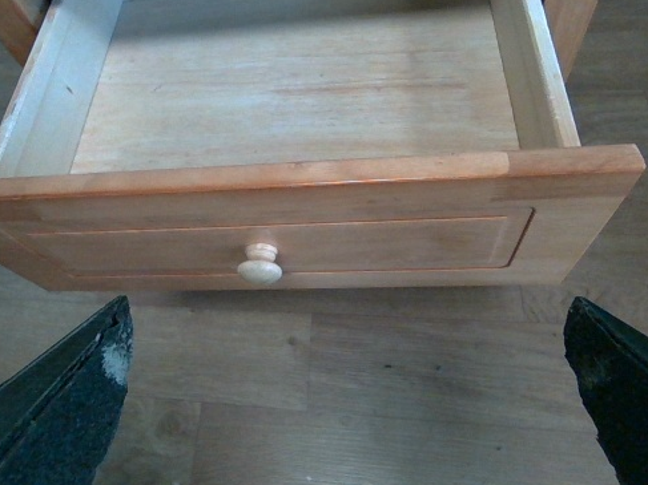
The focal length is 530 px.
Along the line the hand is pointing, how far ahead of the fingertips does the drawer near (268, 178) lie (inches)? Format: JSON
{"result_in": 5.5}

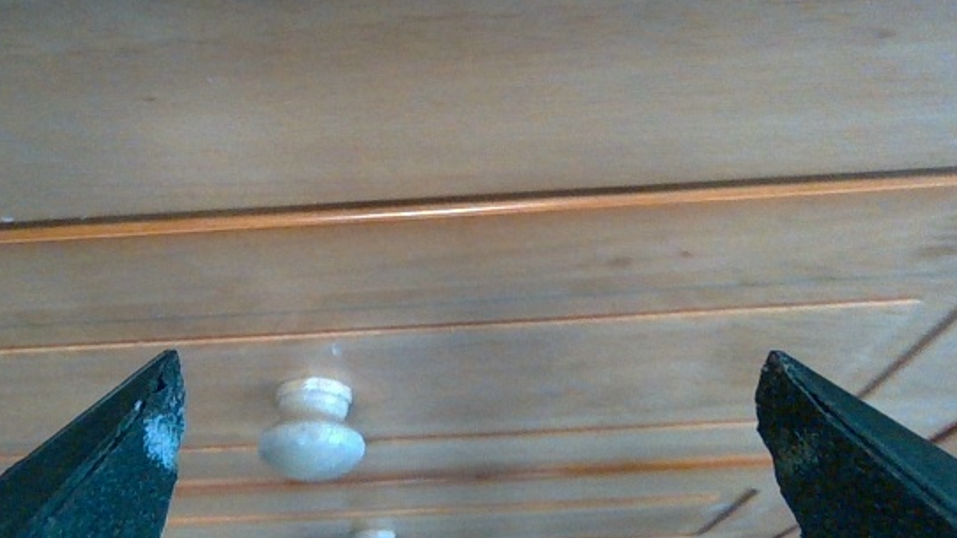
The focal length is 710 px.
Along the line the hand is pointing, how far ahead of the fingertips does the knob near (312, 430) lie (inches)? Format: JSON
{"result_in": 1.5}

